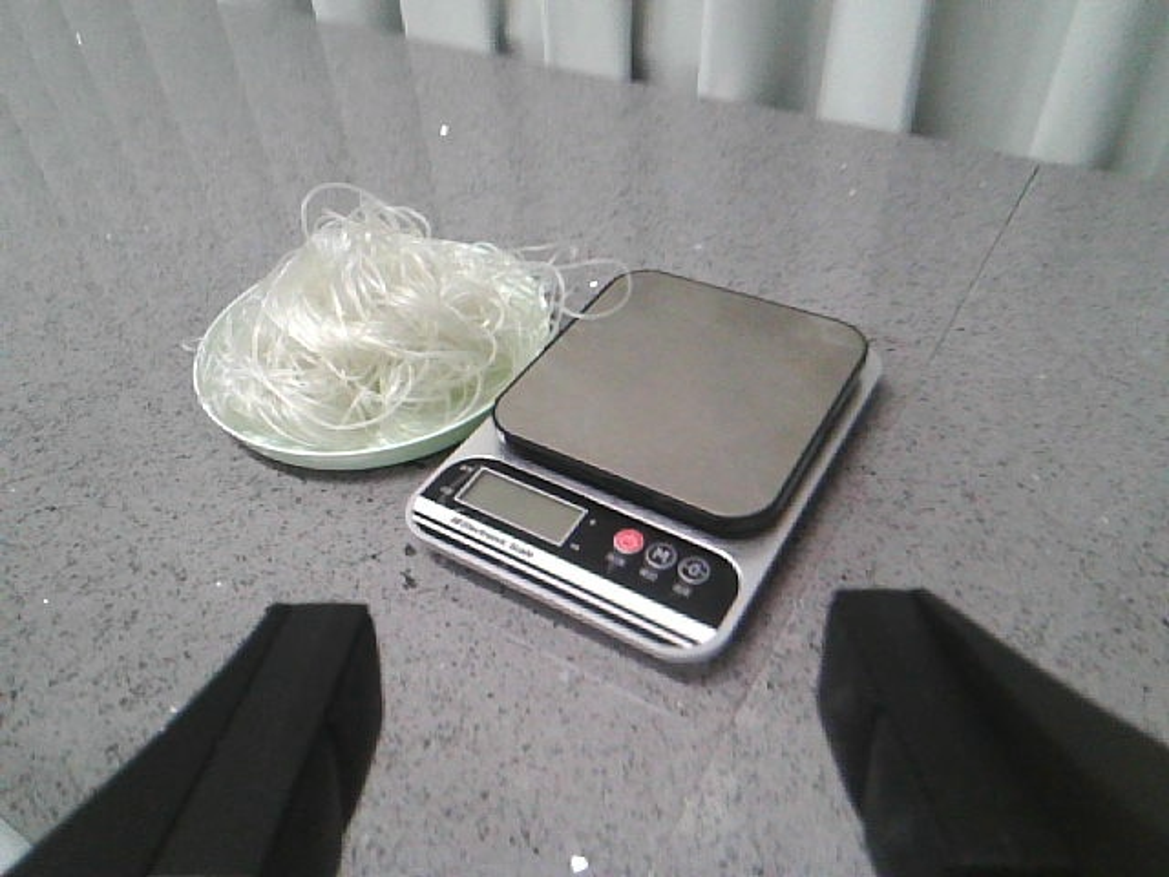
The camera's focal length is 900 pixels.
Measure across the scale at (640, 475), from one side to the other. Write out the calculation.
Actual size ≈ 14.1 cm
Opposite edges: (524, 371), (795, 522)
Size in pixels = sqrt((795 - 524)^2 + (522 - 371)^2) = 310 px
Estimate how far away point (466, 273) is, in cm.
44.6
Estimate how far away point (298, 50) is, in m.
0.844
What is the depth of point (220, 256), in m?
0.582
